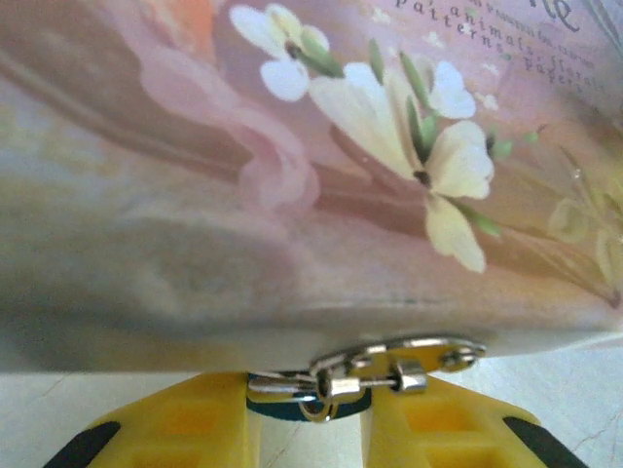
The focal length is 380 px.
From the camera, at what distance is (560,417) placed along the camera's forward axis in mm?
163

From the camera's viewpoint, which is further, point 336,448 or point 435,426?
point 336,448

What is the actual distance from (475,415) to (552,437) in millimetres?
11

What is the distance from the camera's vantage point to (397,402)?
0.068 meters

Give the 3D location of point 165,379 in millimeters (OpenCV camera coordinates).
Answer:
(-36, 37, 98)

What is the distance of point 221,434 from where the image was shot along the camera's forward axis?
59mm

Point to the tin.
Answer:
[293, 146]

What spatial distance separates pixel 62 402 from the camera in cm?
8.6

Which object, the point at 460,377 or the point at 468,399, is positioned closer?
the point at 468,399

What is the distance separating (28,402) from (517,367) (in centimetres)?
17.1

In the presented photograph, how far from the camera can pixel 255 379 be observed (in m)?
0.067

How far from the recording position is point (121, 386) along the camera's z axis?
9.2 centimetres

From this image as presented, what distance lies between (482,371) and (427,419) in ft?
0.312

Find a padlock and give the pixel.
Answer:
[273, 408]

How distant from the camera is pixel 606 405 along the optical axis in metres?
0.181

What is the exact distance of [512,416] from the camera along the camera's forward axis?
0.063m

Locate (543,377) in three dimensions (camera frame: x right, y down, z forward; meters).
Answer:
(0.105, 0.063, 0.167)

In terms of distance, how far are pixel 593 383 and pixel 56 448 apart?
0.219m

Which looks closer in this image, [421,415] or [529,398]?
[421,415]
